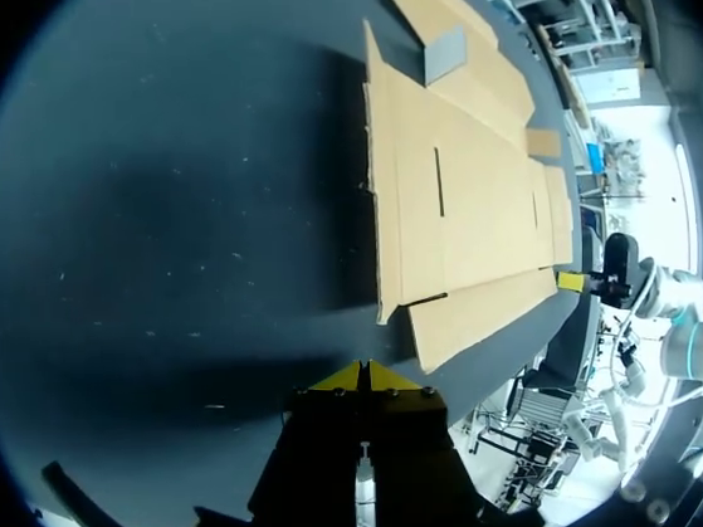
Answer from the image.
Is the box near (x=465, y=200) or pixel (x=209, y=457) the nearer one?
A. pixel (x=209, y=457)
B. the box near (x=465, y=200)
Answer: A
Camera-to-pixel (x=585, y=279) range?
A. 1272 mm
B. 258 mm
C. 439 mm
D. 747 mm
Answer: B
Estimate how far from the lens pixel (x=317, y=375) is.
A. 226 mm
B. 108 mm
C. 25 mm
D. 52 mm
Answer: B
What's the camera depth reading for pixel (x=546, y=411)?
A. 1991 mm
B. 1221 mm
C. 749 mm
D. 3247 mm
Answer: B
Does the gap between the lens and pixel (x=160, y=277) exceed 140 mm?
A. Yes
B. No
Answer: B
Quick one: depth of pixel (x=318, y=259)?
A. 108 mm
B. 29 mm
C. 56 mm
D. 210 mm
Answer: A
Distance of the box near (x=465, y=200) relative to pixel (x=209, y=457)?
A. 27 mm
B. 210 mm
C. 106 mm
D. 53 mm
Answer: B
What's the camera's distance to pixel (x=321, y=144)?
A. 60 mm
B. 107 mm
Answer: B
